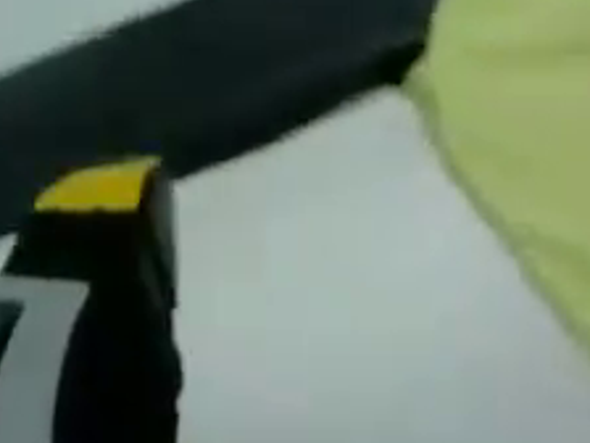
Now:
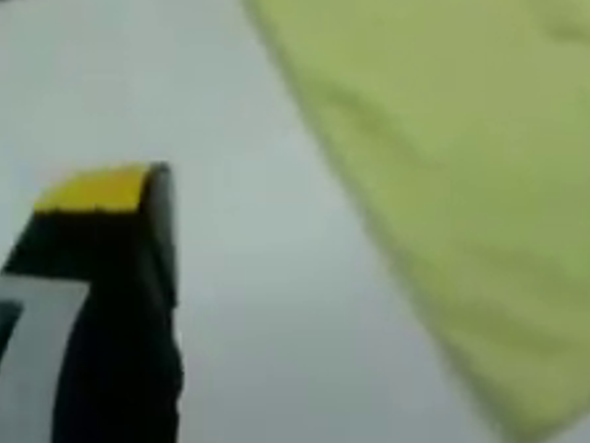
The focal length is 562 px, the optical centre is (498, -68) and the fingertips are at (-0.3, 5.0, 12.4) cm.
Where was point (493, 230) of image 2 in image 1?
out of view
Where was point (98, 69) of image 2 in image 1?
[316, 238]
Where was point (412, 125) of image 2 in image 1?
out of view
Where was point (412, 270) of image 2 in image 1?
out of view
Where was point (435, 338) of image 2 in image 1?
out of view
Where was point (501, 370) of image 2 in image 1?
out of view
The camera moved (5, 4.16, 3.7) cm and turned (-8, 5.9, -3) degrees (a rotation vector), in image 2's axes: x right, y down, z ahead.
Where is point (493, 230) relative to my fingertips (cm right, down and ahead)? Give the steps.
Match in image 1: out of view, so can't triangulate
Depth ≈ 17.7 cm
Right of the camera ≈ -0.2 cm
Down from the camera ≈ 10.4 cm
From the fingertips = (right, down, depth) - fingertips = (-0.2, 10.4, 17.7) - (-0.3, 5.0, 12.4) = (0.1, 5.4, 5.3) cm
Between the fingers? no
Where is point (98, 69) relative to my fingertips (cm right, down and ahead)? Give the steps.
Match in image 1: (316, 238)
Lens distortion: too large to triangulate
Depth ≈ 17.0 cm
Right of the camera ≈ -15.3 cm
Down from the camera ≈ 5.3 cm
From the fingertips = (right, down, depth) - fingertips = (-15.3, 5.3, 17.0) - (-0.3, 5.0, 12.4) = (-15.0, 0.3, 4.6) cm
Between the fingers? no
